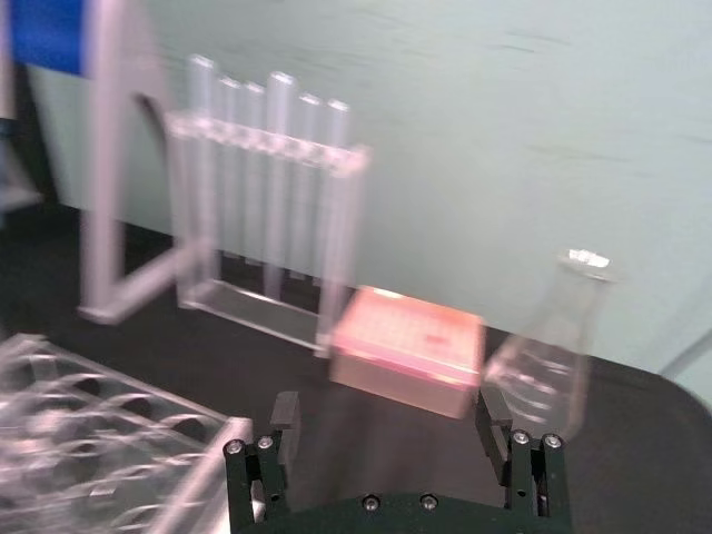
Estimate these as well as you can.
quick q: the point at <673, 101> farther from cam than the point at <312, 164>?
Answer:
yes
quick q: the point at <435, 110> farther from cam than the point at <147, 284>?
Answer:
yes
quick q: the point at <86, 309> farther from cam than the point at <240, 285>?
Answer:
no
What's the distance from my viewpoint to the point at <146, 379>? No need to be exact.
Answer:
about 35 cm
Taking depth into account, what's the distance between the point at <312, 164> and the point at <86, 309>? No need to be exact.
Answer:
about 25 cm
